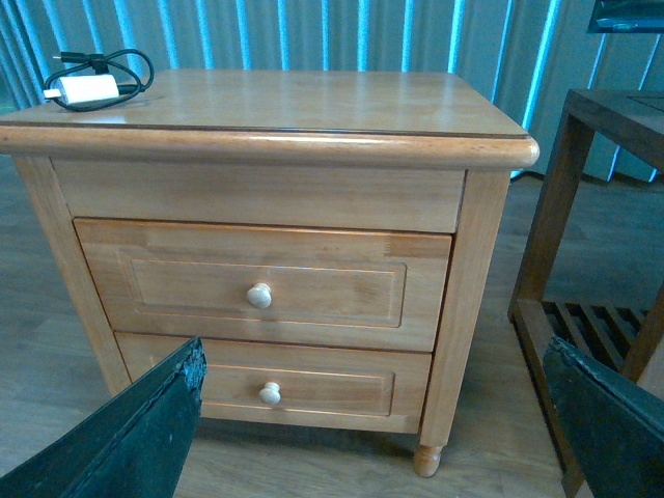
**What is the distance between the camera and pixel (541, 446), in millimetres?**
About 637 mm.

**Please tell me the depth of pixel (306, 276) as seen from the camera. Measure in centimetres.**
Pixel (306, 276) sits about 41.4 cm away.

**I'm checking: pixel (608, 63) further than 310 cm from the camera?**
No

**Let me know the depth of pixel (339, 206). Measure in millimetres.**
That's 371 mm.

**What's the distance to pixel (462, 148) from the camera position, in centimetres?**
About 32.5 cm.

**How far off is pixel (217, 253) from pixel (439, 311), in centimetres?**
I'd say 23.2 cm.

